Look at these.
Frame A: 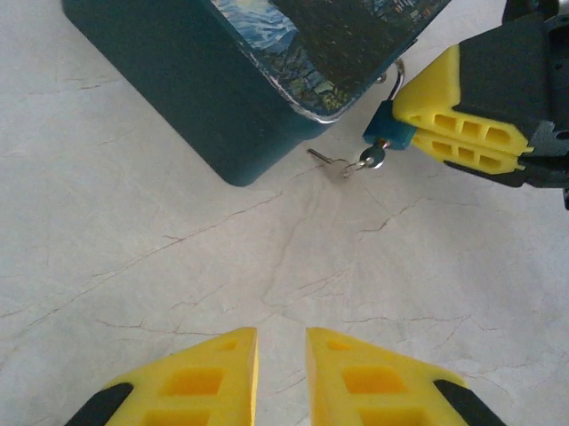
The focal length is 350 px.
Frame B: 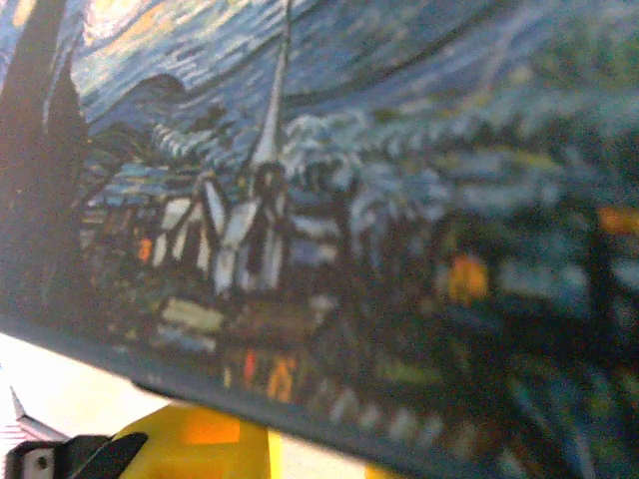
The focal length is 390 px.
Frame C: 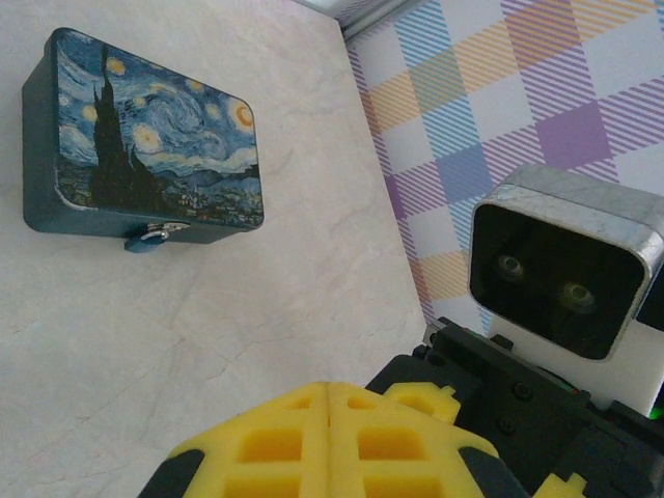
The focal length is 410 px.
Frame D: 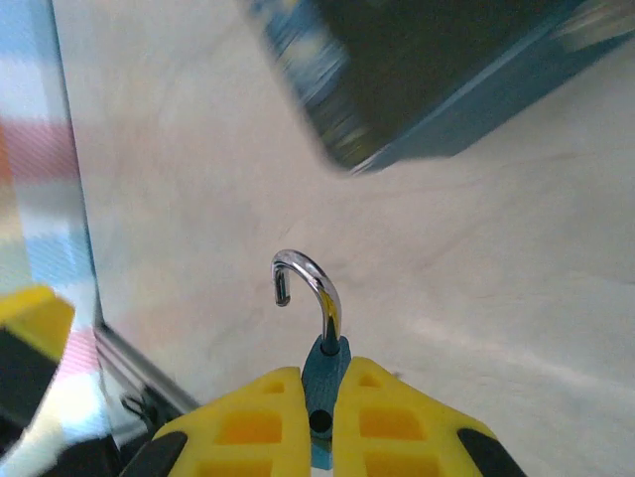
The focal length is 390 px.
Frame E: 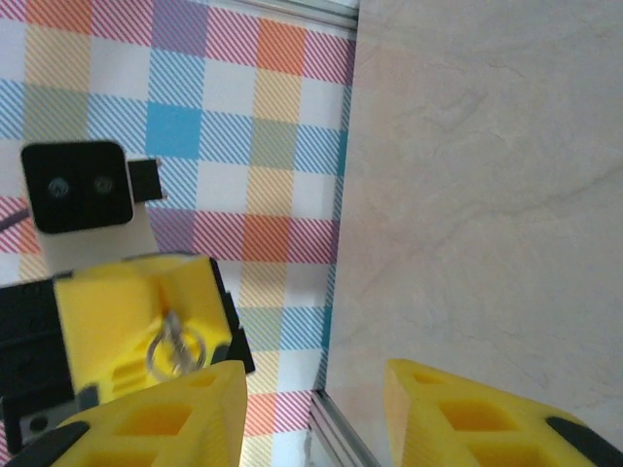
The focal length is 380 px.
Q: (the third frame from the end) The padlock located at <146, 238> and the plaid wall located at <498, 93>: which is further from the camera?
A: The plaid wall
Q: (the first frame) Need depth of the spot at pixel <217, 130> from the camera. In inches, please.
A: 5.9 inches
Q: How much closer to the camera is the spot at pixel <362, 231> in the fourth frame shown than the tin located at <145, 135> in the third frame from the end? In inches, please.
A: 2.9 inches
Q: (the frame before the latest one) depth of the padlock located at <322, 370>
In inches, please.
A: 3.4 inches
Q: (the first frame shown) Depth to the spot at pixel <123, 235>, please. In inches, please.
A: 5.8 inches
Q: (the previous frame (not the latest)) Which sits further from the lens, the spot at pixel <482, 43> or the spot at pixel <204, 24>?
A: The spot at pixel <204, 24>
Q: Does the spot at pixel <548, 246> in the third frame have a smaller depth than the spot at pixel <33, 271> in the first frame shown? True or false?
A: True
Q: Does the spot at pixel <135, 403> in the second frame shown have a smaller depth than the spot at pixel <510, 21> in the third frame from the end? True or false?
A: True
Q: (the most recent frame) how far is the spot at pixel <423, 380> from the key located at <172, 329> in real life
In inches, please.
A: 2.7 inches
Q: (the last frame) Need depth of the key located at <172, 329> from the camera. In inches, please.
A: 4.3 inches
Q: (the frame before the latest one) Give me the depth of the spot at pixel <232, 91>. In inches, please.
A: 11.4 inches
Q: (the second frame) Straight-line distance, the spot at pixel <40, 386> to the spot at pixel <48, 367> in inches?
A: 2.8 inches
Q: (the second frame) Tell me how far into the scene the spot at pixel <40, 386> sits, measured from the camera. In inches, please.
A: 19.8 inches
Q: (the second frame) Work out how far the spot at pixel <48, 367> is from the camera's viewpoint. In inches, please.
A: 18.0 inches
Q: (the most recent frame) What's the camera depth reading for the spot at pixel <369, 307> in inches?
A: 22.5 inches
